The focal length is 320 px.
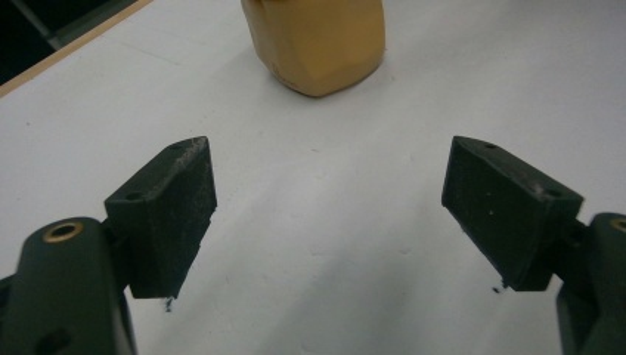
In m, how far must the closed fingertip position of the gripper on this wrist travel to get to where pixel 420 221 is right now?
0.05

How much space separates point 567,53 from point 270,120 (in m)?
0.17

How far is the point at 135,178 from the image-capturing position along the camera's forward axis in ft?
0.27

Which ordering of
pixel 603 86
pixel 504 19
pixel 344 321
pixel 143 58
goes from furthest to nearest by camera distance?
pixel 143 58
pixel 504 19
pixel 603 86
pixel 344 321

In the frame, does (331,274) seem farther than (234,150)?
No

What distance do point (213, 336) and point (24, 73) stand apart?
17.14 inches

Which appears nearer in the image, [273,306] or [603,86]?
[273,306]

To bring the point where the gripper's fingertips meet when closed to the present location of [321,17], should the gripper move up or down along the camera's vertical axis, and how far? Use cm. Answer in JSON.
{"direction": "up", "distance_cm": 7.5}

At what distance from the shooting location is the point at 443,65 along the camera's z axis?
0.18m

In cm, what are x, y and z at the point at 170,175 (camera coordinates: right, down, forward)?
(-3.6, -0.1, 8.1)

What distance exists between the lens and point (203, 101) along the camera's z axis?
0.724 ft

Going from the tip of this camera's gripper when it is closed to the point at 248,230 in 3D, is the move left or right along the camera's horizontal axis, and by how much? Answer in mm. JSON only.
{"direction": "left", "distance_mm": 35}

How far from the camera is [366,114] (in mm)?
176

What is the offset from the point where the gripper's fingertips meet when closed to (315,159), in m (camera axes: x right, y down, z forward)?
(-0.004, -0.005, 0.058)

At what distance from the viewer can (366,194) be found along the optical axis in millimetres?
146

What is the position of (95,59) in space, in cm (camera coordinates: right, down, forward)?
(-20.9, -11.3, 30.4)

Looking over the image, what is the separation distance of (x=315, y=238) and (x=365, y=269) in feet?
0.08

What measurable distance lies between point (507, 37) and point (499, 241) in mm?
159

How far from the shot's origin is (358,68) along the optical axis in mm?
183

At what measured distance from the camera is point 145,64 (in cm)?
27.5

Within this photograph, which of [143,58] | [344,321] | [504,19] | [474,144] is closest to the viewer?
[474,144]

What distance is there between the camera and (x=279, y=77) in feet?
0.64

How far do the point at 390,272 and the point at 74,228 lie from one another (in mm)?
101

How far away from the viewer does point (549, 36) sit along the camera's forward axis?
180 millimetres

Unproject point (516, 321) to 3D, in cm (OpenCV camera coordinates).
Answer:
(6.6, 4.7, 10.4)

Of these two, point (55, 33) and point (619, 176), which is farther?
point (55, 33)

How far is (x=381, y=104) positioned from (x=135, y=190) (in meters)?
0.14
